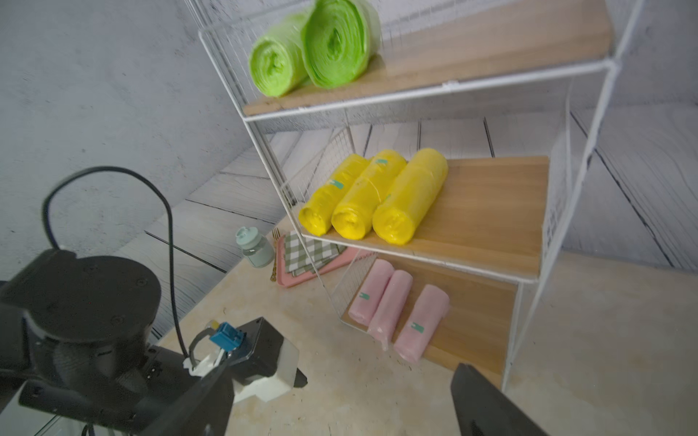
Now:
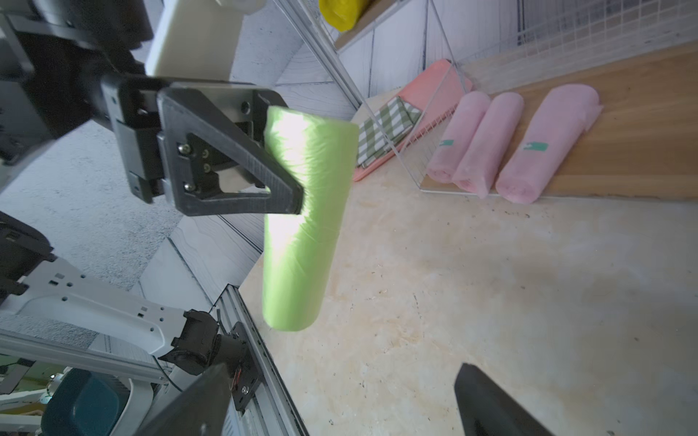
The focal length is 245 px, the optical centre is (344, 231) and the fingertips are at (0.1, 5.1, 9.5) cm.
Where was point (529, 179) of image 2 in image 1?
[412, 352]
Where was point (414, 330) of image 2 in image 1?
out of view
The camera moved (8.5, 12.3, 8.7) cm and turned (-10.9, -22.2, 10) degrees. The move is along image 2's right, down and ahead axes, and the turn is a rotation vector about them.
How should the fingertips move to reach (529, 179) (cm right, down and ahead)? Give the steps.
In image 1: (412, 352)
Lens distortion: small, but non-square pixels can throw off triangulation
Depth ~ 24.8 cm
Right of the camera ~ 18.8 cm
Down from the camera ~ -4.9 cm
Offset = (right, down, depth) - fingertips = (18.8, -4.9, 24.8) - (0.1, 5.1, 9.5) = (18.7, -10.0, 15.3) cm
Is that point where the fingertips would close? no
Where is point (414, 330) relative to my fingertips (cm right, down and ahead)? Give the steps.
In image 1: out of view, so can't triangulate
Depth ~ 30.3 cm
Right of the camera ~ 8.8 cm
Down from the camera ~ 11.5 cm
Offset = (right, down, depth) - fingertips = (8.8, 11.5, 30.3) - (0.1, 5.1, 9.5) = (8.7, 6.4, 20.8) cm
Is that point where the fingertips would close? no
